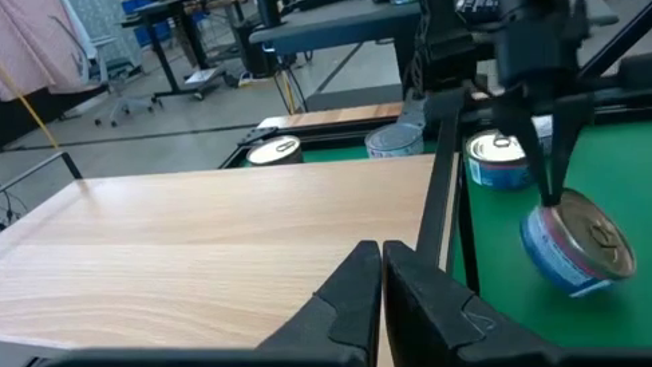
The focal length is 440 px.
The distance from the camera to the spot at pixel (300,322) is 2.6 in.
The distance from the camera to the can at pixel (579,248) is 12.8 in.
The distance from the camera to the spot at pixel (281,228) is 11.3 in.
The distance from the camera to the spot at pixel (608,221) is 14.2 in.
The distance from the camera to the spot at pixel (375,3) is 40.0 in.
